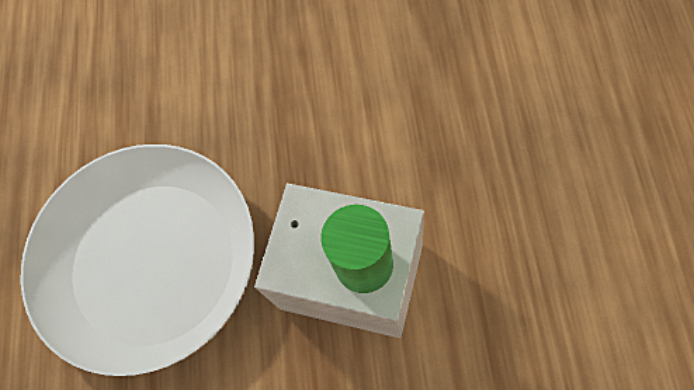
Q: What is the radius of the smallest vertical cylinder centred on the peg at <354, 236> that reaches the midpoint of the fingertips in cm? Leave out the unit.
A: 8.1
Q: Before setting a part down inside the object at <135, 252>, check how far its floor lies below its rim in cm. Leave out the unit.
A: 2.2
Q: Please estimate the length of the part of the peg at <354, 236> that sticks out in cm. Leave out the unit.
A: 4.6
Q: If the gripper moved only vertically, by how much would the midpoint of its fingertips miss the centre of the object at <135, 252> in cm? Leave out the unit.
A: 18.4
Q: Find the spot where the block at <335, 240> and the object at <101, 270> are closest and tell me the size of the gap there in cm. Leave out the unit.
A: 1.6
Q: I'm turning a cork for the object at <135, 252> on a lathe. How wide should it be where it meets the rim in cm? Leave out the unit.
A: 14.4
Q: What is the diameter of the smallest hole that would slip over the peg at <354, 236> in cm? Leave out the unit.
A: 3.0
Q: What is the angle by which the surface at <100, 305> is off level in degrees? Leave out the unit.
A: 0
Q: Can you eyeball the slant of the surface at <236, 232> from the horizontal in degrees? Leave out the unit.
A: 38
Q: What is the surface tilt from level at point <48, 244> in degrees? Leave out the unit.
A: 49
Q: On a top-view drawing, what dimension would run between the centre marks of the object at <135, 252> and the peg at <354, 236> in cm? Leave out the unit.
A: 14.4
